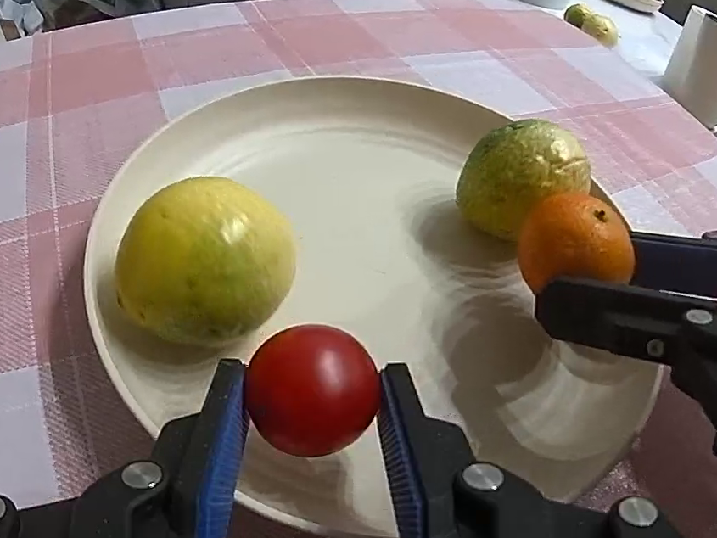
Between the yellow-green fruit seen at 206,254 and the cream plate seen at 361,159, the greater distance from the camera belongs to the cream plate.
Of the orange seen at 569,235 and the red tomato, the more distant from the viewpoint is the orange.
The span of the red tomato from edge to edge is 3 cm.
